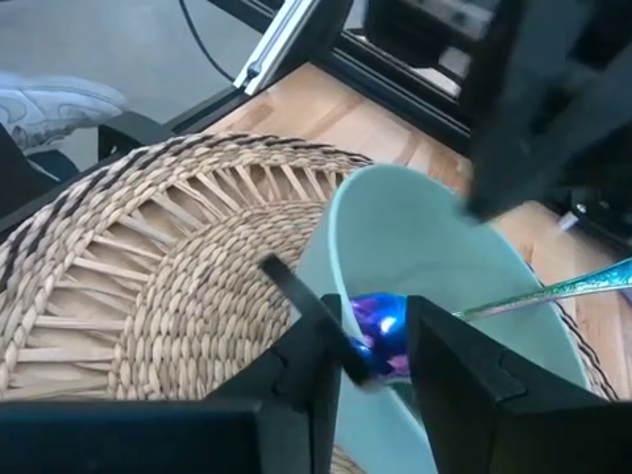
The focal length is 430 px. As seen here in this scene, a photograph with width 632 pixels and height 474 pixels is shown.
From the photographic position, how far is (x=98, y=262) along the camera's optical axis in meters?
0.22

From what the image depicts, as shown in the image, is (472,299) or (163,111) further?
(163,111)

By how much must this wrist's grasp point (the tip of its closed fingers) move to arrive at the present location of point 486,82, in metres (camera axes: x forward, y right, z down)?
(0.058, 0.053, -0.081)

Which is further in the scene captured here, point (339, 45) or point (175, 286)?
point (339, 45)

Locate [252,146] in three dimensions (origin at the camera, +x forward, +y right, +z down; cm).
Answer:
(31.5, -4.6, -6.6)

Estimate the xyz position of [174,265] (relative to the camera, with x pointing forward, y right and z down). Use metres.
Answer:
(0.234, -0.076, 0.015)

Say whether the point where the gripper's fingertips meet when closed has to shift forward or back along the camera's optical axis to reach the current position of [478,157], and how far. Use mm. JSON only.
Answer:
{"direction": "forward", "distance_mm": 26}

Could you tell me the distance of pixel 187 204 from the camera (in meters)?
0.27

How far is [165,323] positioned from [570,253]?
0.36 meters

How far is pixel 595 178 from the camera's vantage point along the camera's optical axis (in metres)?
0.16

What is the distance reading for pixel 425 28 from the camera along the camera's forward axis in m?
0.20

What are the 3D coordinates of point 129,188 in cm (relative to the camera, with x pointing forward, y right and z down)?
(25.3, -10.8, -2.8)

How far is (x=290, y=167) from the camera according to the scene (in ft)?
1.06

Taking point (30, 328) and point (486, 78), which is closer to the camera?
point (486, 78)

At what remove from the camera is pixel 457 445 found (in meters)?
0.07

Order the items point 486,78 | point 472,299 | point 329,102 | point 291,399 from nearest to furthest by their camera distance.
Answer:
point 291,399 < point 486,78 < point 472,299 < point 329,102

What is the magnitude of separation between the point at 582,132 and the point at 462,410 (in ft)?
0.37

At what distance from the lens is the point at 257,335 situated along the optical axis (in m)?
0.23

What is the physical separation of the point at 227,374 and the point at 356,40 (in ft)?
1.37

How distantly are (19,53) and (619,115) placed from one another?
1.93 meters

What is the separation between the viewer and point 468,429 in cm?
6.7

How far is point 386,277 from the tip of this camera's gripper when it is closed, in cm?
11.7

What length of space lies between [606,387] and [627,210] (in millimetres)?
200

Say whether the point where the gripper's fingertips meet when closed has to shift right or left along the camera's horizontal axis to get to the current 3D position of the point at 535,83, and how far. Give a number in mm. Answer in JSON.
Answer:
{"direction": "right", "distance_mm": 59}

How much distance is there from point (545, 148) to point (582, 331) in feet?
0.83

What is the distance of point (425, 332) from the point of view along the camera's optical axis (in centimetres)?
8.6

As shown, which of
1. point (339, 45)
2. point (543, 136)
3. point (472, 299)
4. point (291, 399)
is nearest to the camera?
point (291, 399)
